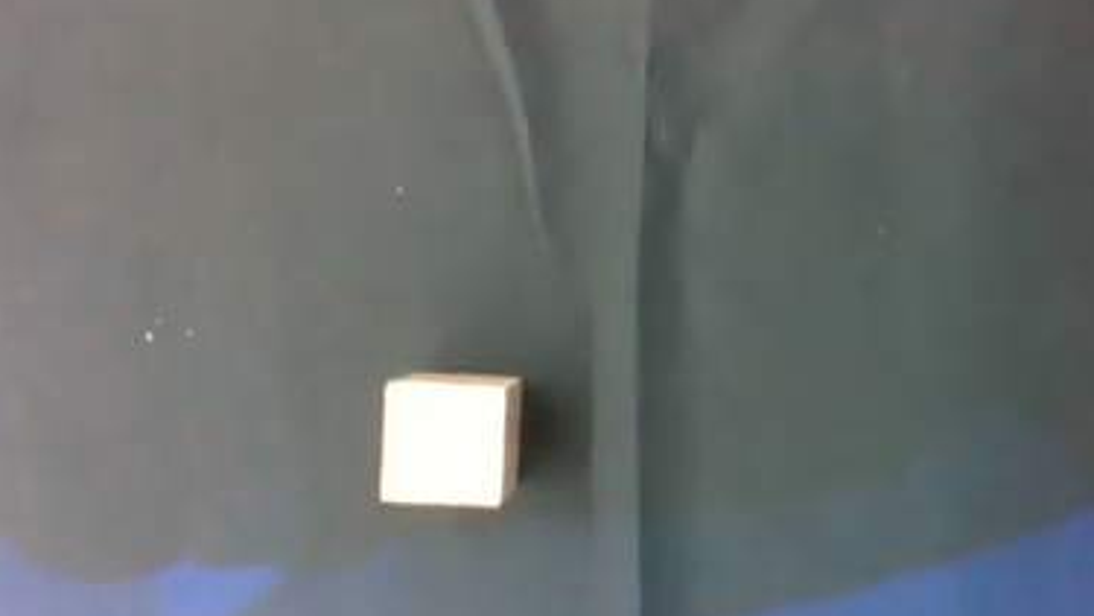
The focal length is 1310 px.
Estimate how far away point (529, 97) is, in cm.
34.7
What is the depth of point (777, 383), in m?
0.35
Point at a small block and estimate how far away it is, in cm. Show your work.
Location: (447, 410)
Edge pixels: (384, 436), (518, 443)
Apparent span = sqrt((518 - 384)^2 + (443 - 436)^2) = 134 px
Physical span ≈ 3.3 cm
Distance = focal length * physical span / apparent span = 1310 * 3.3 / 134 = 32.3 cm
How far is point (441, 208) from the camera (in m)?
0.35
